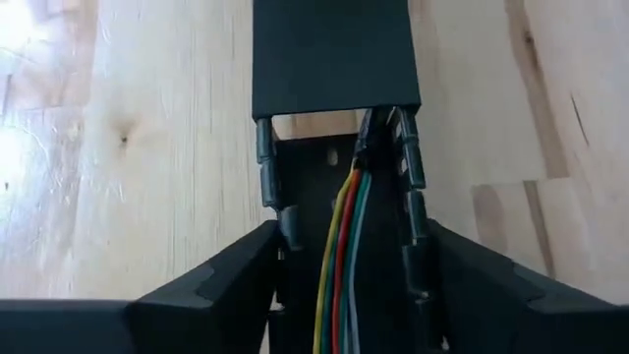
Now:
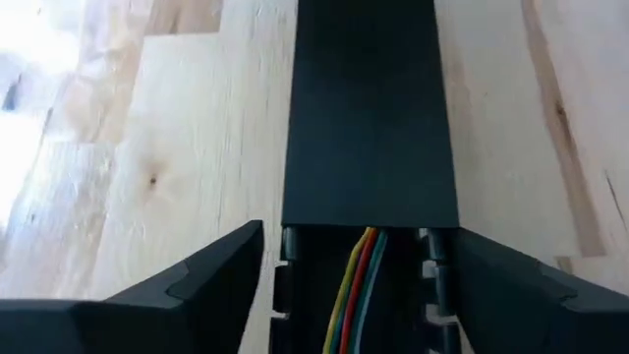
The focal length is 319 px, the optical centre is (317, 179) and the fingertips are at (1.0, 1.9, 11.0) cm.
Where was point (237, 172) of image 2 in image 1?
[208, 126]
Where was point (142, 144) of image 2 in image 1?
[109, 103]
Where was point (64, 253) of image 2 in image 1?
[43, 217]
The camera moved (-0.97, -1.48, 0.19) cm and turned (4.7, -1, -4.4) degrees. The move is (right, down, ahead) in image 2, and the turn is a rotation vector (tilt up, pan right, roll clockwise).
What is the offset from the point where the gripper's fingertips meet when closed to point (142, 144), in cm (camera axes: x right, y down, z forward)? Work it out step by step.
In image 1: (109, 103)
Lens distortion: small
With the camera's turn undone = (109, 103) rotated by (-4.7, 1, 4.4) degrees = (126, 116)
Disparity in y = 116 - 144 = -28 px
Pixels from centre = 116 - 179 = -63 px
Depth = (focal length * move down - pixels from centre * move ahead) / disparity = (319 * (-1.48) - (-63) * 0.19) / (-28) = (-472.12 - (-11.97)) / (-28) = -460.15 / (-28) = 16.4 cm
Right of the camera = (x - centre x) * depth / focal length = (142 - 317) * 16.4 / 319 = -9.0 cm
Down from the camera = (y - centre y) * depth / focal length = (144 - 179) * 16.4 / 319 = -1.8 cm
Offset = (right, down, depth) - fingertips = (-9.0, -1.8, 16.4) - (1.0, 1.9, 11.0) = (-10.0, -3.7, 5.4) cm
Is that point where the fingertips would close? no
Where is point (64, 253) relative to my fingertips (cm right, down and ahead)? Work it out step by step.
In image 1: (43, 217)
Lens distortion: small
With the camera's turn undone = (43, 217) rotated by (-4.7, 1, 4.4) degrees = (47, 222)
Disparity in y = 222 - 253 = -31 px
Pixels from centre = 222 - 179 = 43 px
Depth = (focal length * move down - pixels from centre * move ahead) / disparity = (319 * (-1.48) - 43 * 0.19) / (-31) = (-472.12 - 8.17) / (-31) = -480.29 / (-31) = 15.5 cm
Right of the camera = (x - centre x) * depth / focal length = (64 - 317) * 15.5 / 319 = -12.3 cm
Down from the camera = (y - centre y) * depth / focal length = (253 - 179) * 15.5 / 319 = 3.6 cm
Offset = (right, down, depth) - fingertips = (-12.3, 3.6, 15.5) - (1.0, 1.9, 11.0) = (-13.3, 1.7, 4.5) cm
Is that point where the fingertips would close? no
